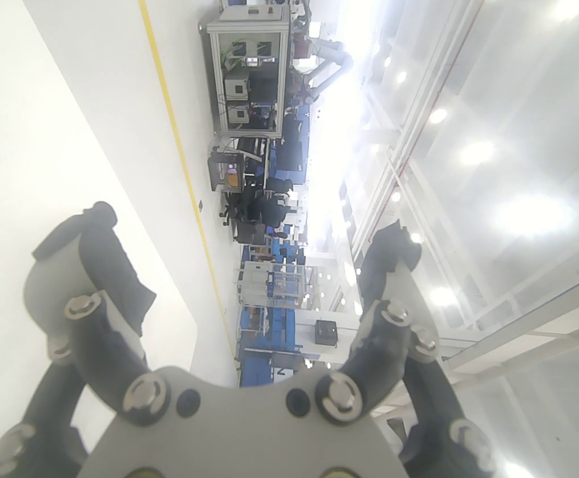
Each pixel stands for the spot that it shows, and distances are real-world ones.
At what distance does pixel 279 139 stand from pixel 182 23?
1.719 metres

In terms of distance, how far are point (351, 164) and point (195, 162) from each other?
5615mm

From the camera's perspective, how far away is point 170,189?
6.589 ft

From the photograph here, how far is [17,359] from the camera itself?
0.235 meters

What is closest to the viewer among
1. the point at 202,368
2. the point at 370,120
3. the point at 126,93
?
the point at 126,93

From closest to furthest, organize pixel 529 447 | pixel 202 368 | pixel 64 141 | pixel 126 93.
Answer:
1. pixel 64 141
2. pixel 126 93
3. pixel 202 368
4. pixel 529 447

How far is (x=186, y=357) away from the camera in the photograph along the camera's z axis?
0.818 m

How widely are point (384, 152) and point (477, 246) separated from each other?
10.106 feet

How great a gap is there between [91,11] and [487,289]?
6.086 meters

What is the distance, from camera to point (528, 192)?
434.6cm

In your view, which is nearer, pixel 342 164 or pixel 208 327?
pixel 208 327

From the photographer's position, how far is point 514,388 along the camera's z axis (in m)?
4.602

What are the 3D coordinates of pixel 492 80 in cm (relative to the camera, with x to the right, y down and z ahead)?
(337.6, -272.3, 475.5)

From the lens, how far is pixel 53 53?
0.846 m

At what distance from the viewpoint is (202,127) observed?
2680mm

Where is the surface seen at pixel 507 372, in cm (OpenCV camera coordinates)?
(330.1, 203.5, 474.3)

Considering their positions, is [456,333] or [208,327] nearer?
[208,327]

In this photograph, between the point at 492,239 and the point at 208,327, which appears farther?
the point at 492,239

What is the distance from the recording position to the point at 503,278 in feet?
15.583

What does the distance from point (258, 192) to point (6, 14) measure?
4227mm

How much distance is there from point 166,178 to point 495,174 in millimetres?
5262

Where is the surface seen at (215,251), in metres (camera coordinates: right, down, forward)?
(-1.144, 0.172, 3.713)

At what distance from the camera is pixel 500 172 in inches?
184.75
